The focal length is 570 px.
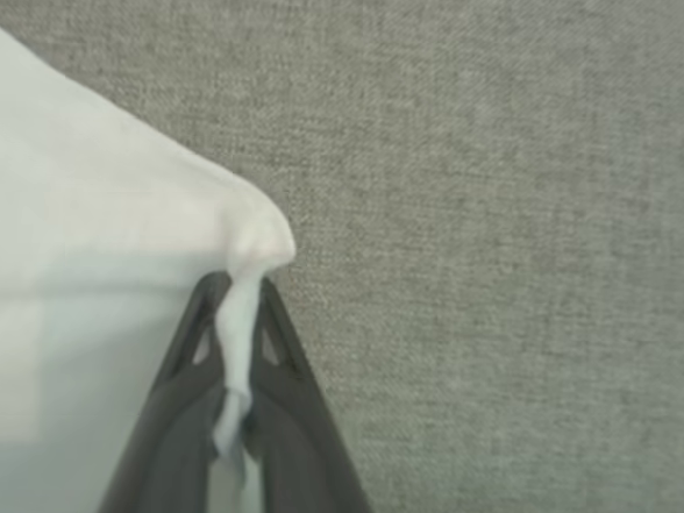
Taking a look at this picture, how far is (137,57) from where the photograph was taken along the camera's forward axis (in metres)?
0.095

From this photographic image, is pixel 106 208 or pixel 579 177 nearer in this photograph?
pixel 106 208

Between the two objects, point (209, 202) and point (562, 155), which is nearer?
point (209, 202)

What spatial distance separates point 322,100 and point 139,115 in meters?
0.034

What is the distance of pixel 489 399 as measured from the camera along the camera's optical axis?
0.112 meters

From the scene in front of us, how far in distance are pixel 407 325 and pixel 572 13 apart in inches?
2.84

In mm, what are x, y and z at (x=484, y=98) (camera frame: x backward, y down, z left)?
(-116, -30, -26)

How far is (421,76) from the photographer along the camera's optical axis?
0.368ft

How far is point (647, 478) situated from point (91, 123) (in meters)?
0.122

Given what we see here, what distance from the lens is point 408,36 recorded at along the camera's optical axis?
112 millimetres

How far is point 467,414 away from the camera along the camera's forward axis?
0.363 feet

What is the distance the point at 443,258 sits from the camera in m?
0.111

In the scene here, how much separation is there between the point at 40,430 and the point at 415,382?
0.065 meters

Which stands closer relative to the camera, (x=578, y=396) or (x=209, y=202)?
(x=209, y=202)

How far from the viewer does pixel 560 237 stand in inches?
4.68

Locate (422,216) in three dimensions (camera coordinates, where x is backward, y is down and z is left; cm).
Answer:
(-11.0, -0.7, -1.4)

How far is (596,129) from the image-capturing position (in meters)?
0.123

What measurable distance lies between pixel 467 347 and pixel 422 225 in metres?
0.023

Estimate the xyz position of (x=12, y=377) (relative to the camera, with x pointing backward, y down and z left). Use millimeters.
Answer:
(-84, 20, 53)

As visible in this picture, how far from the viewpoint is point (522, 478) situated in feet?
0.372

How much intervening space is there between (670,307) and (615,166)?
0.096ft
